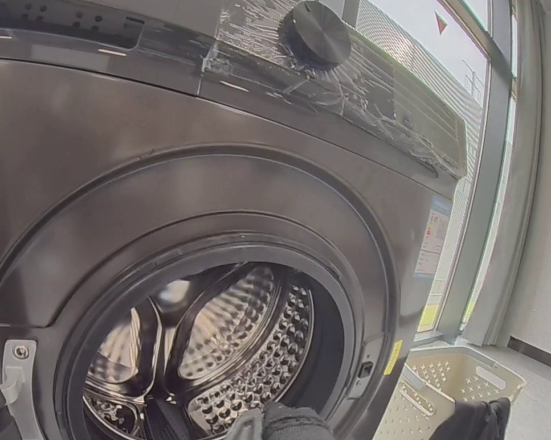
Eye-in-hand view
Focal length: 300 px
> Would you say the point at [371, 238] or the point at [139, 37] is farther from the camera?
The point at [371, 238].
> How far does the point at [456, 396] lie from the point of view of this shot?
30.6 inches.
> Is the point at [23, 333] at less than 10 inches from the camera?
Yep.
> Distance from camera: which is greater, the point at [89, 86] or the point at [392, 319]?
The point at [392, 319].
